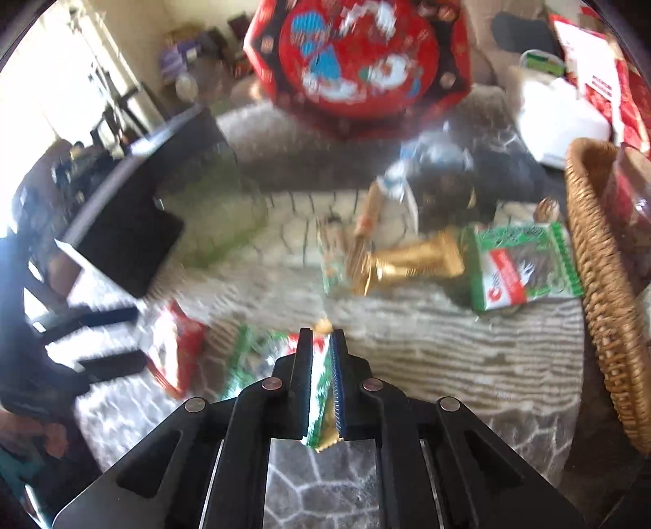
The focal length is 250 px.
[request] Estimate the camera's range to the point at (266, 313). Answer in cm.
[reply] About 20.6 cm.
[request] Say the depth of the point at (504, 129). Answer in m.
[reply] Maybe 0.252 m.
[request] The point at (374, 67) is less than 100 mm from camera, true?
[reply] No.
